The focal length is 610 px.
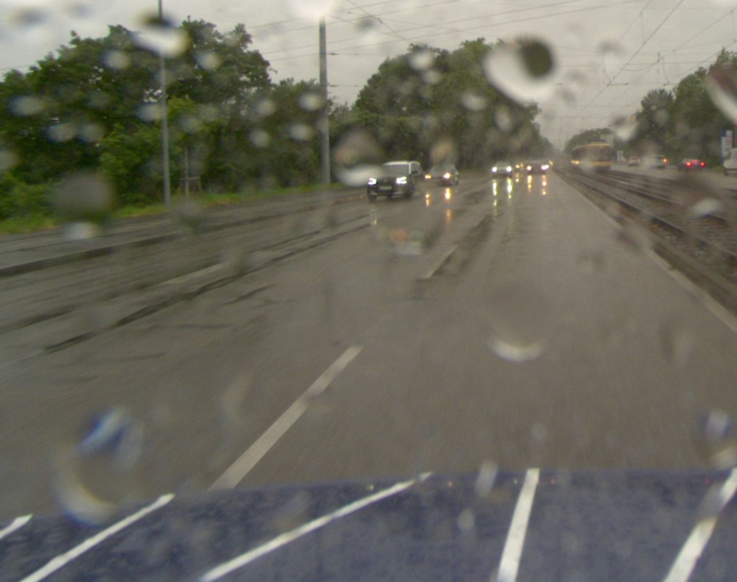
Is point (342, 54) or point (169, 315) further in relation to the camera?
point (342, 54)

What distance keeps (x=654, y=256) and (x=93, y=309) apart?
7.65m

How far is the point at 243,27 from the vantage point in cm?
3329

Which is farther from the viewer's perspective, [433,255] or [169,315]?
[433,255]

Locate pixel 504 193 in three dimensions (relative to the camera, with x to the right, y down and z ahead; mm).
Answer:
(6265, -4336, 27425)

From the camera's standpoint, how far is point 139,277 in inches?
426

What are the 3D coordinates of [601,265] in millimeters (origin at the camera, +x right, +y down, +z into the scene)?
(3522, -313, 8839)

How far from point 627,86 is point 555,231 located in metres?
21.5

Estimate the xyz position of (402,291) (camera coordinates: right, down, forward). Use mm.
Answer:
(510, 0, 8241)

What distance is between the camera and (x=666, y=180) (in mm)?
34712

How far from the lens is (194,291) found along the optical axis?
9.44m

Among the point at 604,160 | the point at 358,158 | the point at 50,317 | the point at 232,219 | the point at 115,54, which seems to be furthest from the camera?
the point at 604,160

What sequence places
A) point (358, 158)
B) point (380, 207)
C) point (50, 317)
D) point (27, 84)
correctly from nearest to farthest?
1. point (50, 317)
2. point (380, 207)
3. point (27, 84)
4. point (358, 158)

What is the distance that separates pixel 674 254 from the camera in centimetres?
930

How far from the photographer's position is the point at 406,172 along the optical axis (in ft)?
88.1

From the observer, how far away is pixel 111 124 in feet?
86.3

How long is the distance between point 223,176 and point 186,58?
6.53 metres

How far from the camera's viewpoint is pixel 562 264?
9.01m

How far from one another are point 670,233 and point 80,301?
1057 cm

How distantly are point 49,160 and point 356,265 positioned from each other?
21.0 metres

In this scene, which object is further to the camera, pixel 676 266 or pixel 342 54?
pixel 342 54

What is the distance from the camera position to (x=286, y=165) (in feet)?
144

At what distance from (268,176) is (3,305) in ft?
97.4
